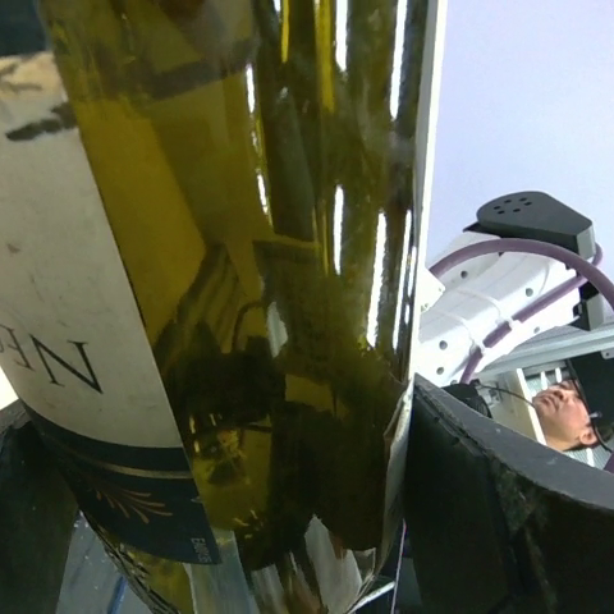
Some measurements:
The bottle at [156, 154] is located 0.10 m from the end effector's fingertips.
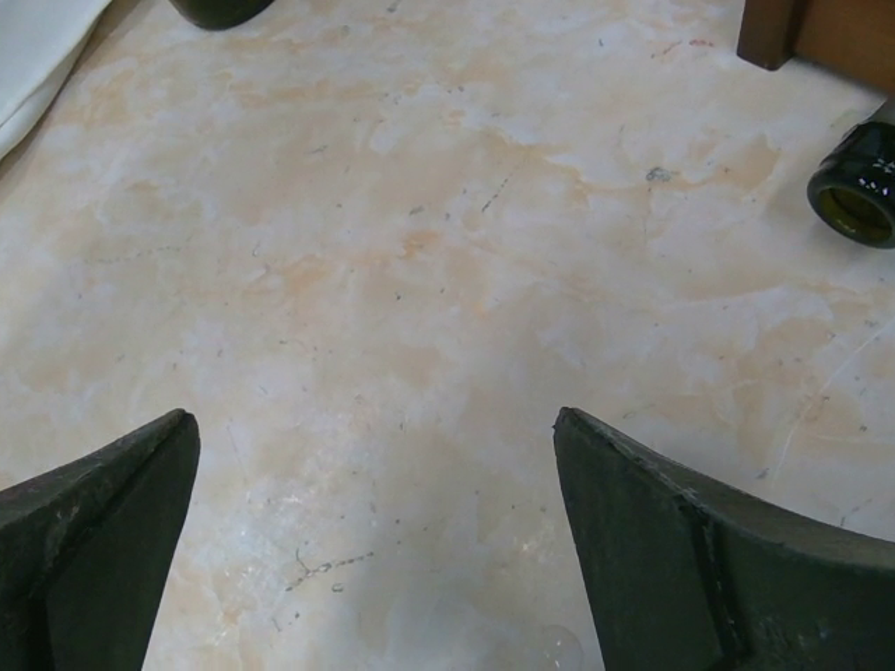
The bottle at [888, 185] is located 0.13 m from the end effector's fingertips.
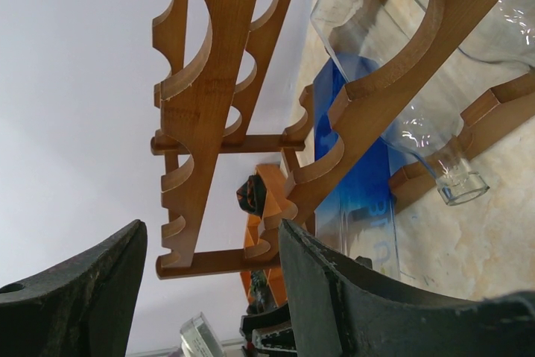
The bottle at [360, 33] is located 0.32 m from the end effector's fingertips.
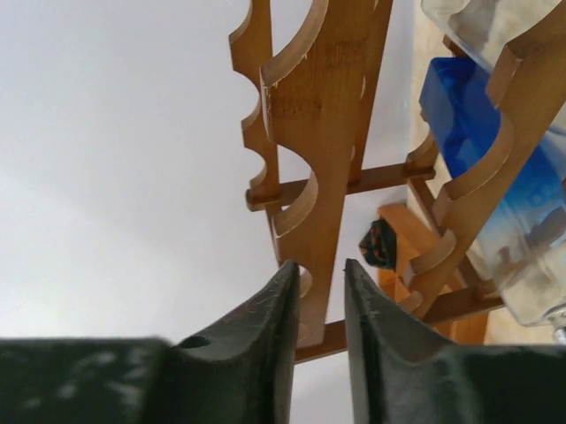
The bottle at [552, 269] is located 0.20 m from the end effector's fingertips.
